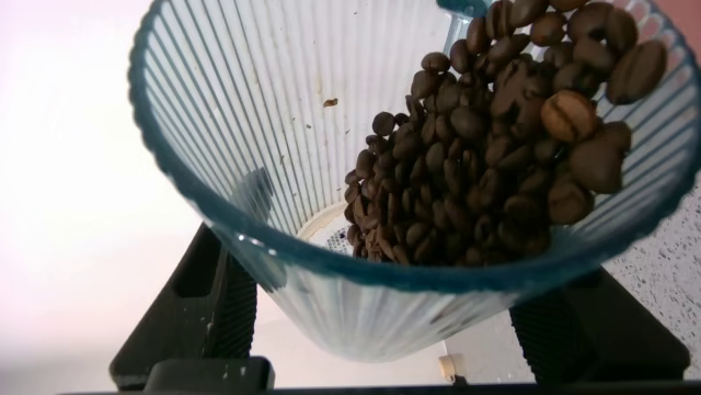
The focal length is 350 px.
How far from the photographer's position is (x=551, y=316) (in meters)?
0.082

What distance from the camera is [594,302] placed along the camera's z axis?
0.249ft

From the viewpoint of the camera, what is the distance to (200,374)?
0.060m

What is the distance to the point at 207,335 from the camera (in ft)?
0.230

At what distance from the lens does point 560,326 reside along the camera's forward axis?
0.079 meters

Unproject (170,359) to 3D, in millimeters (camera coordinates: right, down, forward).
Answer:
(-33, 31, 66)

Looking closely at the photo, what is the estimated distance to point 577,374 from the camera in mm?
73

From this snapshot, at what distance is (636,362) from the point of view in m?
0.065

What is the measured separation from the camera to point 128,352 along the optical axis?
6.7cm

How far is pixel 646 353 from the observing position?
2.62 inches

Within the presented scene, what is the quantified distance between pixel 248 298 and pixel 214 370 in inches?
1.25

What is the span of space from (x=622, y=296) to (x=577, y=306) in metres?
0.011

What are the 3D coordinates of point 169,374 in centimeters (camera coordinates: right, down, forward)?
(-3.0, 3.1, 6.0)

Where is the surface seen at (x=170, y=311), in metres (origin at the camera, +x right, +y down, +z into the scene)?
(-0.037, 0.024, 0.074)
